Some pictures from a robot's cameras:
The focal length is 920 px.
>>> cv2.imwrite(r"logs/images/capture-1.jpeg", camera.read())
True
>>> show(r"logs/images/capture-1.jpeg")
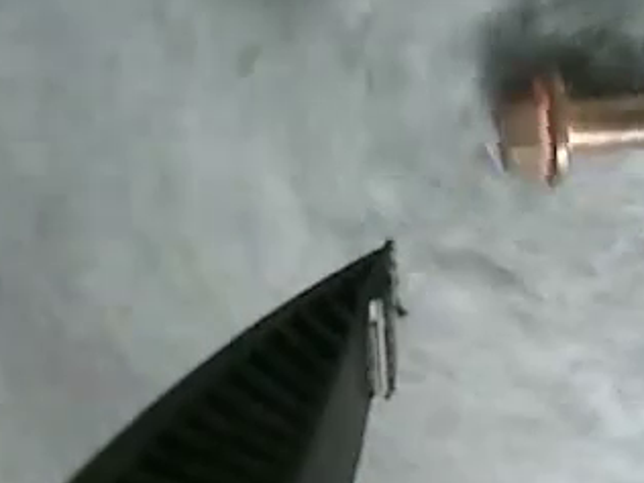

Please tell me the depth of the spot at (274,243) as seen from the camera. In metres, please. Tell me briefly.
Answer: Looks like 0.163 meters.
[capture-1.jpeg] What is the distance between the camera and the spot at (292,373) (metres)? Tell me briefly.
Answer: Maybe 0.109 meters.
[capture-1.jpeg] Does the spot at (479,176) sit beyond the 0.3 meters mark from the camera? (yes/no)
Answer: No.
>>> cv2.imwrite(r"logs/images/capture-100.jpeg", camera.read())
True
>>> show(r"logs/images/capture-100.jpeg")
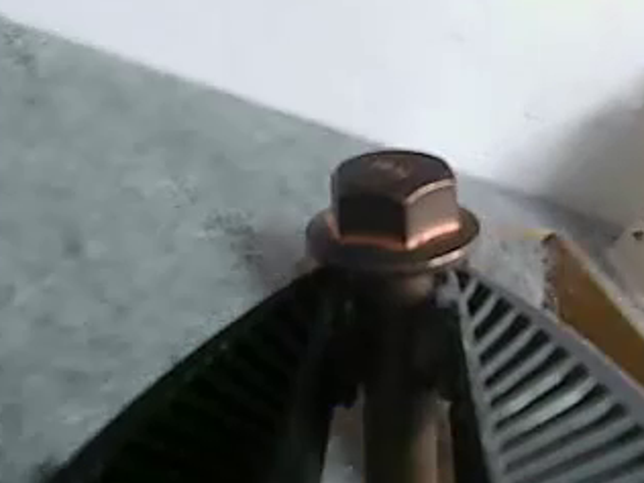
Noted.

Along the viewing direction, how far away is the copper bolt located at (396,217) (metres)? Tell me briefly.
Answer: 0.117 meters from the camera.
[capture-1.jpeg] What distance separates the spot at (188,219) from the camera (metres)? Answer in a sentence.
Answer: It's roughly 0.163 meters from the lens.
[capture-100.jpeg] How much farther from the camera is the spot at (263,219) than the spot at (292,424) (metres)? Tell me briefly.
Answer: 0.335 meters behind.
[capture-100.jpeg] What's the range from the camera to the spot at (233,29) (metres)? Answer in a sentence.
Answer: It's about 0.499 meters away.
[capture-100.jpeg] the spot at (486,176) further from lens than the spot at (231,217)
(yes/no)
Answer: Yes.
